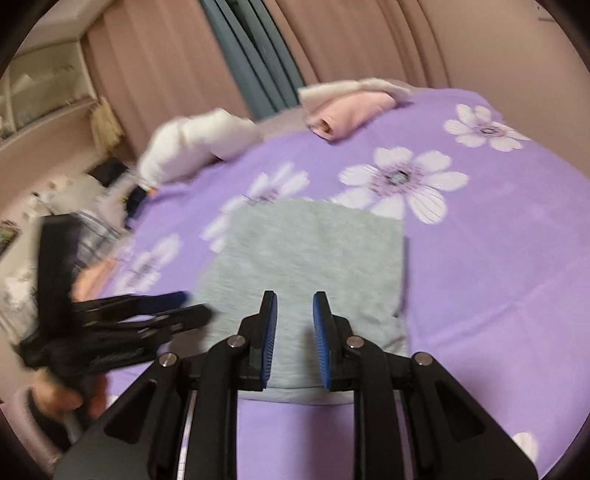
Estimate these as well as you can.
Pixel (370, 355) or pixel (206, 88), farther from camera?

Pixel (206, 88).

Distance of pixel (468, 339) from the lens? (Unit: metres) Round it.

0.12 m.

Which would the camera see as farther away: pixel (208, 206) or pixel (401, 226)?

Pixel (208, 206).

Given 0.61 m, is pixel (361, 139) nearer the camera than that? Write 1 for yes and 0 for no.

1

